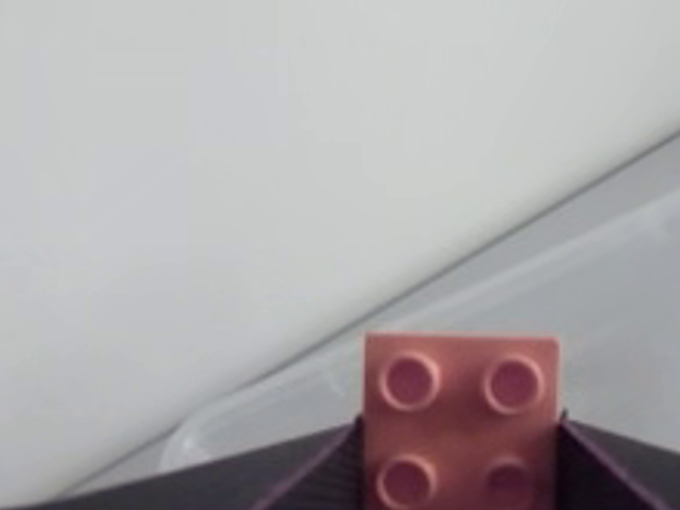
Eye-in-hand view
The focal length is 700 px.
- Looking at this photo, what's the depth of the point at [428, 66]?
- 50.0 centimetres.
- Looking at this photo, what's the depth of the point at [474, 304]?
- 25.1 centimetres.
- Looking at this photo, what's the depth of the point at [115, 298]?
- 47.4 centimetres.
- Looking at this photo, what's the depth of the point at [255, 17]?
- 43.5 centimetres.
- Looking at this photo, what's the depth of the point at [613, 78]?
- 57.6 centimetres.
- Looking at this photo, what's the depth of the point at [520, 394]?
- 10.0 centimetres.
